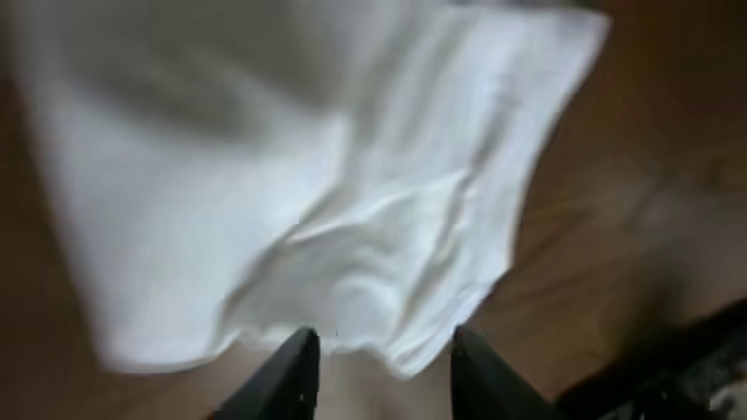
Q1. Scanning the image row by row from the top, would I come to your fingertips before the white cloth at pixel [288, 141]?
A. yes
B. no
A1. B.

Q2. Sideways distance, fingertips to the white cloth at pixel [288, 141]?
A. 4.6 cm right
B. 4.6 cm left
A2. B.

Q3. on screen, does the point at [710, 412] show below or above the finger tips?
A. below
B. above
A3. A.

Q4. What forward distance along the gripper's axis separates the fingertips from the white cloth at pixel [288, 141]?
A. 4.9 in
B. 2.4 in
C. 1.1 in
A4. A.

